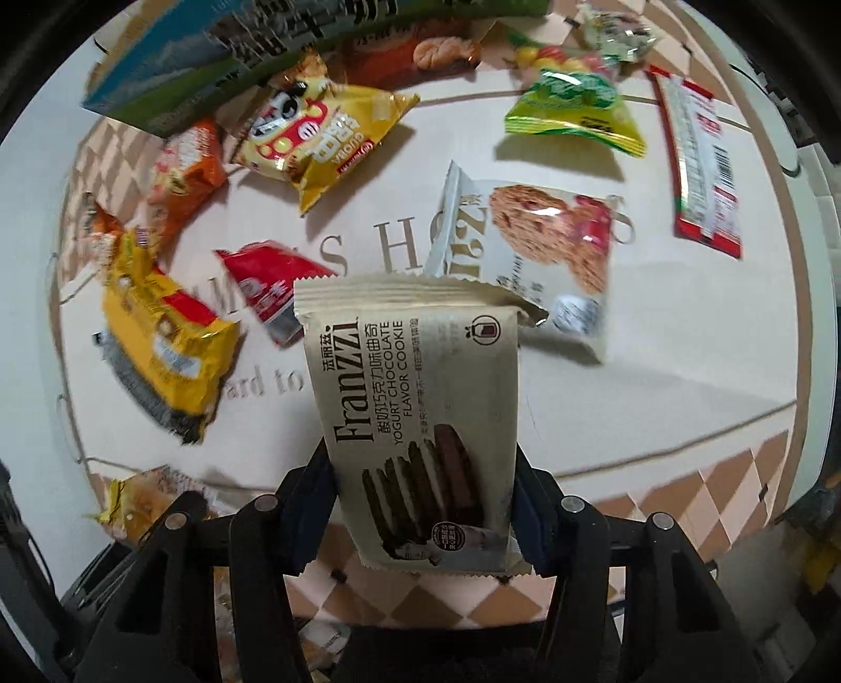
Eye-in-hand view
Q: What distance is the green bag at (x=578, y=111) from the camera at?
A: Around 10.8 centimeters.
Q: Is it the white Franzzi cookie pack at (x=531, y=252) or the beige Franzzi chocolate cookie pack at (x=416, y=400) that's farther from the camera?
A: The white Franzzi cookie pack.
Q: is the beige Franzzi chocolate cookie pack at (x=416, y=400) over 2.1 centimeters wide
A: Yes.
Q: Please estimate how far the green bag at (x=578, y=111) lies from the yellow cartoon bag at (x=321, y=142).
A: Around 12.8 centimeters.
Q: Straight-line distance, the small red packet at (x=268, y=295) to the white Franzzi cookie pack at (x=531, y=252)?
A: Around 11.4 centimeters.
